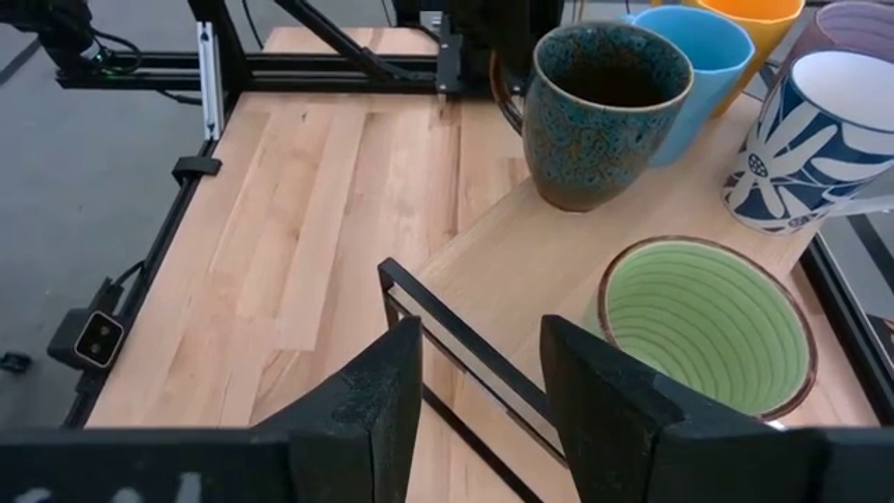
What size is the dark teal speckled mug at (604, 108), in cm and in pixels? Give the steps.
Actual span ≈ 11.3 cm
Edge pixels: (565, 25), (637, 175)
Span in pixels = sqrt((637 - 565)^2 + (175 - 25)^2) = 166 px
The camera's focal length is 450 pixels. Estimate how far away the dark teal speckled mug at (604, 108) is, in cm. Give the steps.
Depth = focal length * actual span / span in pixels = 450 * 11.3 / 166 = 30.6 cm
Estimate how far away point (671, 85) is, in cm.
30.0
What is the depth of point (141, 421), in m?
0.409
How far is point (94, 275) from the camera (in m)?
1.499
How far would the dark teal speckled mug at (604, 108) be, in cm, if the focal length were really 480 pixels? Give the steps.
Depth = focal length * actual span / span in pixels = 480 * 11.3 / 166 = 32.7 cm
